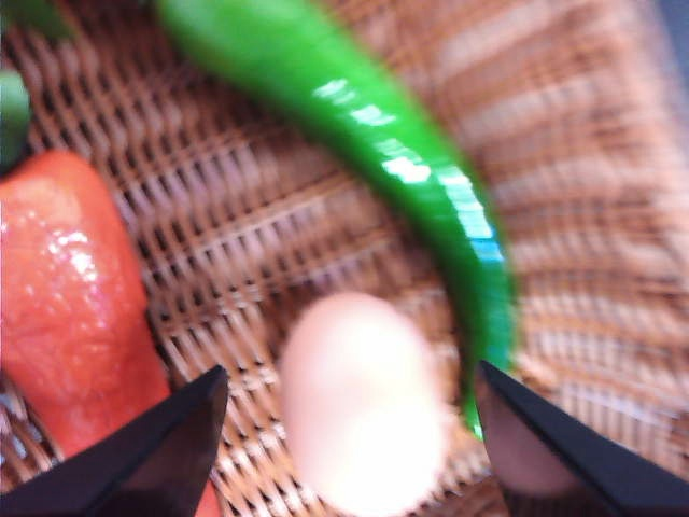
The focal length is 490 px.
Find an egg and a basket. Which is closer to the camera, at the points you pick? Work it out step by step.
Egg: at (364, 414), depth ≈ 12.0 cm
Basket: at (250, 225), depth ≈ 14.6 cm
Compare the depths: 12.0 < 14.6
Closer: egg
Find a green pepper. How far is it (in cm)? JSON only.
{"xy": [278, 49], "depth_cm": 11.1}
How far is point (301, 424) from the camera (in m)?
0.12
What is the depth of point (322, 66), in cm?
11.2
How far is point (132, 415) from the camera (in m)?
0.12
